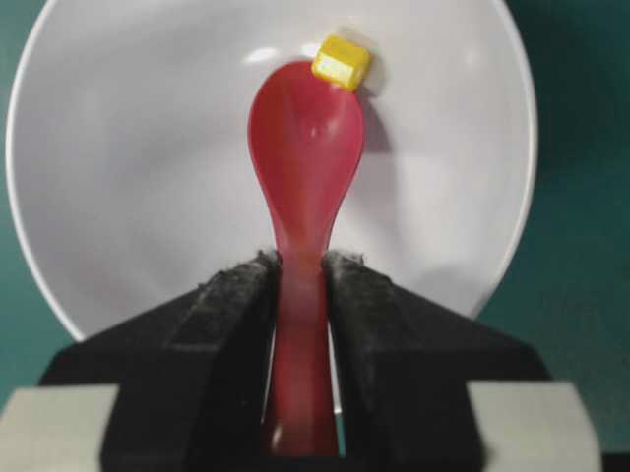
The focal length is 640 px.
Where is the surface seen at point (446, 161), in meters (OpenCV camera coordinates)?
(0.042, -0.026, 0.199)

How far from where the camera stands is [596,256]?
22.5 cm

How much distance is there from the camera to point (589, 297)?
227mm

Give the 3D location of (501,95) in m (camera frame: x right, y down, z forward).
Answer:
(0.051, -0.040, 0.171)

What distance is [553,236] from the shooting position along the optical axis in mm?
228

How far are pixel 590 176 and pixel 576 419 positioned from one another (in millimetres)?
172

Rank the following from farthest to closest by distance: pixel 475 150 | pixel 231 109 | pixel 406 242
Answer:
pixel 231 109 > pixel 406 242 > pixel 475 150

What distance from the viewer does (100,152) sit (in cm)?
21.2

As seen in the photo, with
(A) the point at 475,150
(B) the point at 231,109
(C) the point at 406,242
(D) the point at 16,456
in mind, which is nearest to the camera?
(D) the point at 16,456

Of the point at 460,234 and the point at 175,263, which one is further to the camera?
the point at 175,263

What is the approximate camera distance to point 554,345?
0.755 ft

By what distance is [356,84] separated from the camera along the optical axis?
0.198m

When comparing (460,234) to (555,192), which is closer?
(460,234)

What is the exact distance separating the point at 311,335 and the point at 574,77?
141mm

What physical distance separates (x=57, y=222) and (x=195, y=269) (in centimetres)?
5.0

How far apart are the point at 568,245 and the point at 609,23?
0.256 feet

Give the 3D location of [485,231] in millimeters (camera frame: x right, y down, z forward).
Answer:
(48, -4, 174)

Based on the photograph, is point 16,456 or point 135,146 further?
point 135,146

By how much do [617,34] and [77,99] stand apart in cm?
18.3

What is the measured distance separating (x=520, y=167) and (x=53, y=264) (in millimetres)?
138

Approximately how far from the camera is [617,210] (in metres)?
0.223

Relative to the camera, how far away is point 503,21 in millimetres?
158

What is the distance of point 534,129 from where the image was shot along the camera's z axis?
0.158 meters
